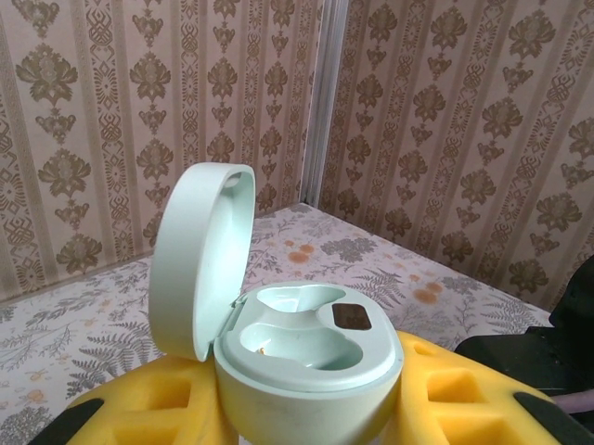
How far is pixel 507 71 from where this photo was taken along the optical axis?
0.628 metres

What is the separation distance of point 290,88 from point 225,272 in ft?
2.562

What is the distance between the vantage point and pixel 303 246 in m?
0.736

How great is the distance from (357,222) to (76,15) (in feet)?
2.262

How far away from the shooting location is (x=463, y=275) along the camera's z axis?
705 mm

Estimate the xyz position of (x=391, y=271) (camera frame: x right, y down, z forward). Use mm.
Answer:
(174, 92, 690)

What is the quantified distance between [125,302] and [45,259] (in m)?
0.150

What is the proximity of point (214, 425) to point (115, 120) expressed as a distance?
592mm

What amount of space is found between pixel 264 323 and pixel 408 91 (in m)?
0.769

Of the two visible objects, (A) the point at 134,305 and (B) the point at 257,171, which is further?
(B) the point at 257,171

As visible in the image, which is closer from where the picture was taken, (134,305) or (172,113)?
(134,305)

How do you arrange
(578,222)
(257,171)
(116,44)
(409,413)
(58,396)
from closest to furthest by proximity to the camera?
(409,413) < (58,396) < (116,44) < (578,222) < (257,171)

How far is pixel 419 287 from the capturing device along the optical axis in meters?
0.648

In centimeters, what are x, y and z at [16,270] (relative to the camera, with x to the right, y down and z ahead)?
(-41.4, 6.9, 52.2)

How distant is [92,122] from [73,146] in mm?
43

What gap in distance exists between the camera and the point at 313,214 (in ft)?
2.884

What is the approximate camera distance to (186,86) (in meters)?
0.620

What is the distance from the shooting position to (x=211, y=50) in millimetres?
630

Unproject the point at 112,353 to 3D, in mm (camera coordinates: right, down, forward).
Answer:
(-231, 161, 441)

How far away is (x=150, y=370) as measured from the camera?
70mm

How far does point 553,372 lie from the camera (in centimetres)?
17.9

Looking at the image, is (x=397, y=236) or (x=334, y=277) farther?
(x=397, y=236)

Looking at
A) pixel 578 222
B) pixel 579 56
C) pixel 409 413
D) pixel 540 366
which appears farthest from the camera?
pixel 578 222
